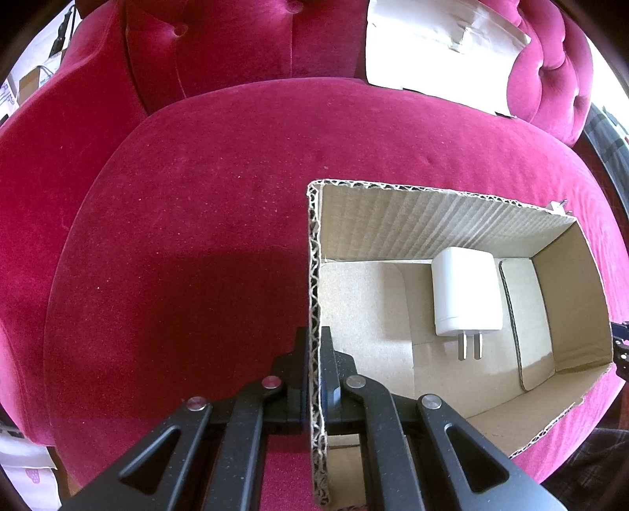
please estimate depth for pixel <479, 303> Around 11.1 centimetres
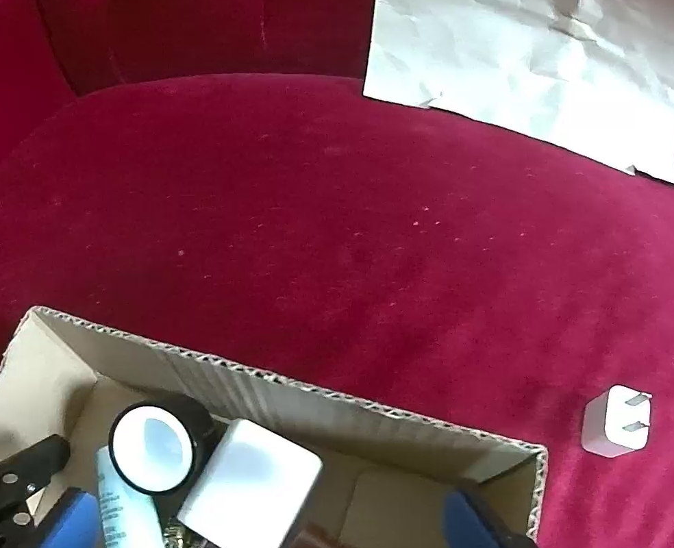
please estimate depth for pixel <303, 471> Around 14.7 centimetres
